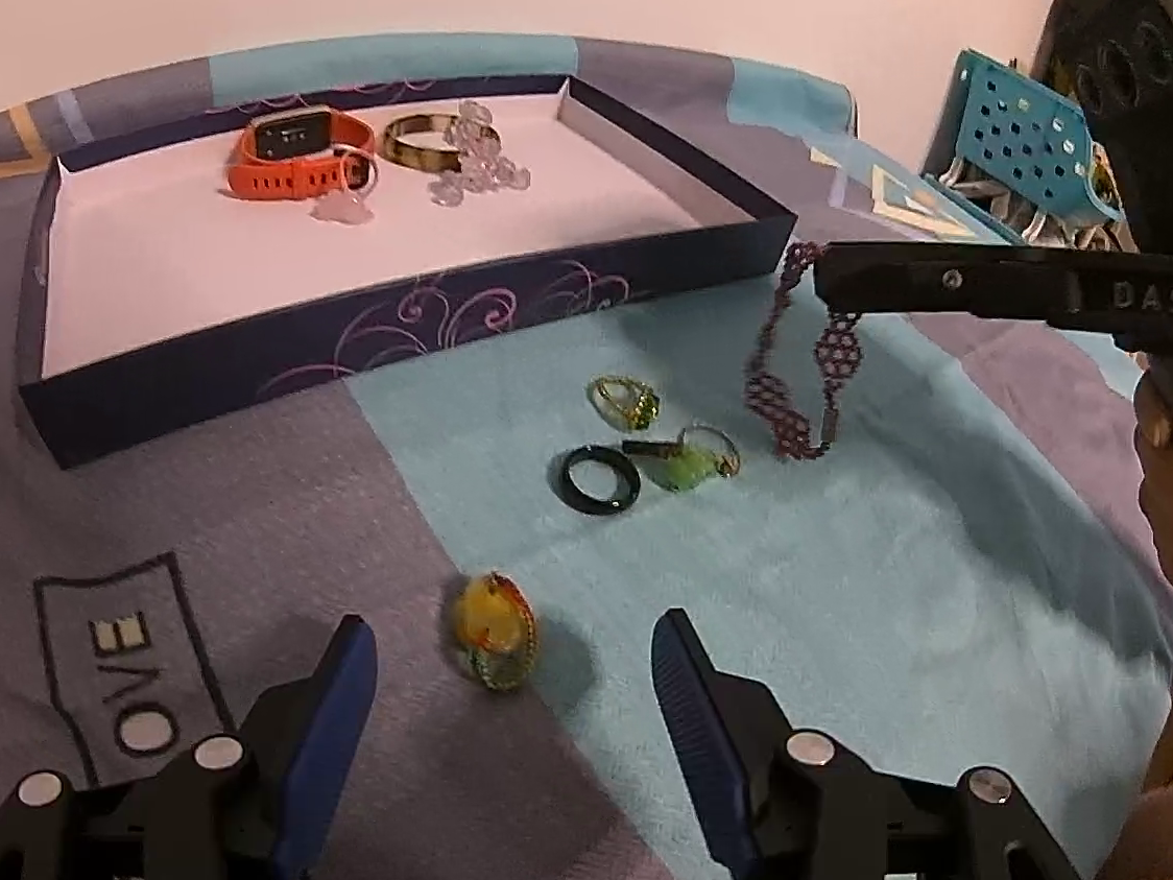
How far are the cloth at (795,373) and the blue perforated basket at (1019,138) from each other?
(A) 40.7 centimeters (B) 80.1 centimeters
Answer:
(B)
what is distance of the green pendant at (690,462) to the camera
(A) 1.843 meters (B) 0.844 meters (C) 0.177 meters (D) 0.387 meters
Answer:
(C)
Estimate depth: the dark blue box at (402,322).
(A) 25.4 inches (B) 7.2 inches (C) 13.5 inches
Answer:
(B)
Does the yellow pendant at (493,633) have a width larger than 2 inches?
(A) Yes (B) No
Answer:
(B)
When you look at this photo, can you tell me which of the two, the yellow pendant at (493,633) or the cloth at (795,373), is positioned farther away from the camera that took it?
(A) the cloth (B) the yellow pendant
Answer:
(A)
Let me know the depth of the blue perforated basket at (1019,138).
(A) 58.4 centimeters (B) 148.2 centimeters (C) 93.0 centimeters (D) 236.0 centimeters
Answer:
(A)
